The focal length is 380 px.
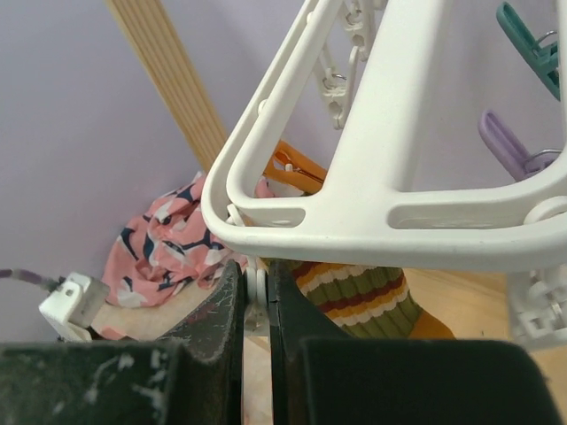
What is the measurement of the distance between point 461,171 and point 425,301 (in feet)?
0.671

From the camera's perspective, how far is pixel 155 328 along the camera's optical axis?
2.246ft

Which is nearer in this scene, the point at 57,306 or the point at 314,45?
the point at 314,45

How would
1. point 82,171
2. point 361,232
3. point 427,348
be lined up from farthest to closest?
1. point 82,171
2. point 361,232
3. point 427,348

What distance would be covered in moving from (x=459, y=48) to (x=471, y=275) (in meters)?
0.304

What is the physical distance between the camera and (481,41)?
445mm

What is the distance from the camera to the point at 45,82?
0.655 meters

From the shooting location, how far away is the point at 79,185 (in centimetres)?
74.3

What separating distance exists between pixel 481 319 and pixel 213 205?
49.3cm

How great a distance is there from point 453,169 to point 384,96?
51.8 centimetres

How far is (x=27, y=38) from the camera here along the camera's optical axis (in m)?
0.619

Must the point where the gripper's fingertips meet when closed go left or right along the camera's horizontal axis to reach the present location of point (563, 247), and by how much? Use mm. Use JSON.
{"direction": "right", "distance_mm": 70}

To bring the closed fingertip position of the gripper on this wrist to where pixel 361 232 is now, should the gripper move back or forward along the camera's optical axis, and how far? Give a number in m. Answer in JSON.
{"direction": "back", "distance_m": 0.044}

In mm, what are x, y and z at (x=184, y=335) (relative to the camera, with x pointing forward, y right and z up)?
(77, -20, -25)

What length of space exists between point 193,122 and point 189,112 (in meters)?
0.013

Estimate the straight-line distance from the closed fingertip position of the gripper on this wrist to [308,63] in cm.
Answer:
10.4

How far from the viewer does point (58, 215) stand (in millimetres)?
730

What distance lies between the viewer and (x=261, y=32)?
639 millimetres

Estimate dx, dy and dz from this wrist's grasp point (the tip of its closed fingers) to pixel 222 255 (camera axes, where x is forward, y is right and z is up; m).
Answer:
(0.545, -0.103, -0.056)

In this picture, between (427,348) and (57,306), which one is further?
(57,306)

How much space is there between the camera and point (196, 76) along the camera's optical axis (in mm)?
417

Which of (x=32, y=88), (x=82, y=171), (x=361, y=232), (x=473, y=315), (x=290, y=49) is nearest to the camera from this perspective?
(x=361, y=232)

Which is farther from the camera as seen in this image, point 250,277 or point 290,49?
point 290,49

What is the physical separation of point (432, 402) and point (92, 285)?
36.0 cm

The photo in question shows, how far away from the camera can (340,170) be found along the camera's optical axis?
120 mm

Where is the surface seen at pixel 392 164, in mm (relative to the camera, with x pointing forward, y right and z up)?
(115, 33, 14)

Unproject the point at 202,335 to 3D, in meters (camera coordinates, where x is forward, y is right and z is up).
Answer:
(0.077, -0.017, -0.025)
